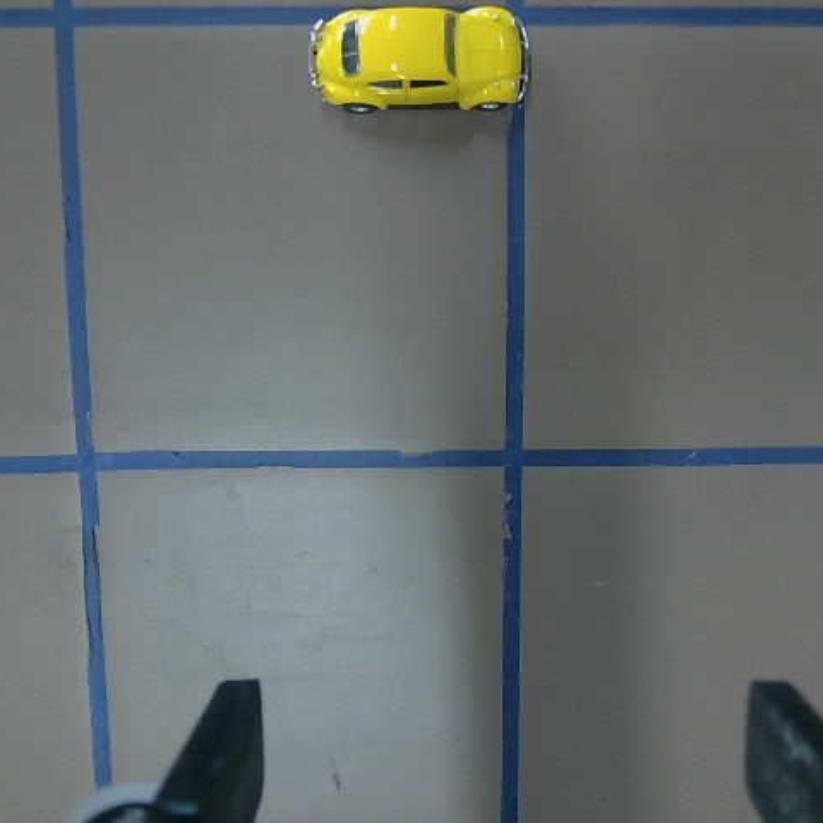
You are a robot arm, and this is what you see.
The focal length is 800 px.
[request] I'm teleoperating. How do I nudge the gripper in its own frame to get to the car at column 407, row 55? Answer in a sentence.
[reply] Move 2.9cm to the left, 20.7cm up and 25.9cm forward.
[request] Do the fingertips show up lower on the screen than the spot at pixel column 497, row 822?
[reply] No.
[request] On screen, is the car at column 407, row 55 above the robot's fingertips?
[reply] Yes.
